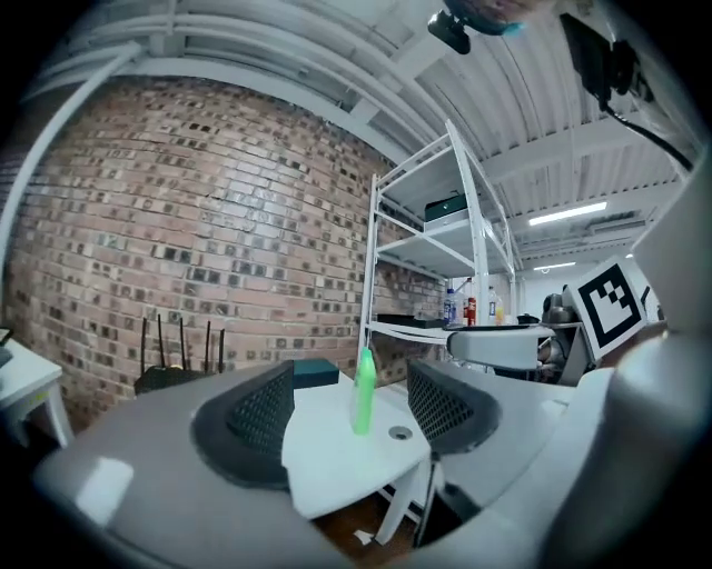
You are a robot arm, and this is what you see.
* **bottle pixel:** [364, 390]
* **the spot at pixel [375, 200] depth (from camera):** 1008 mm
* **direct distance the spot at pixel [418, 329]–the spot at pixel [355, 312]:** 376 mm
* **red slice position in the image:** no red slice in this image
